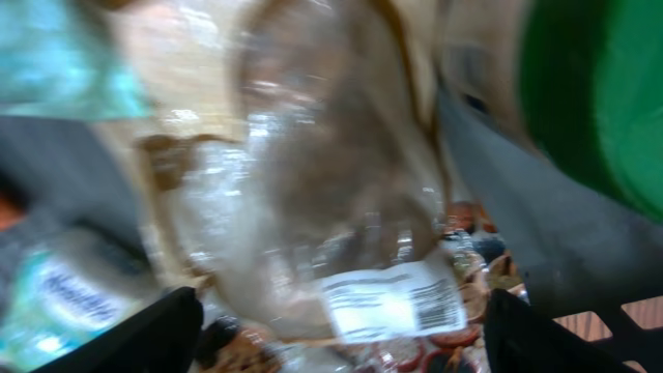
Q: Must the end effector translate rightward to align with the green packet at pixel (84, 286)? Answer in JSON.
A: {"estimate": false}
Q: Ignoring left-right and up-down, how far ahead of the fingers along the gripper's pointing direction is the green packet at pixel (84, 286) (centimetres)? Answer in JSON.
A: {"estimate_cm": 3.7}
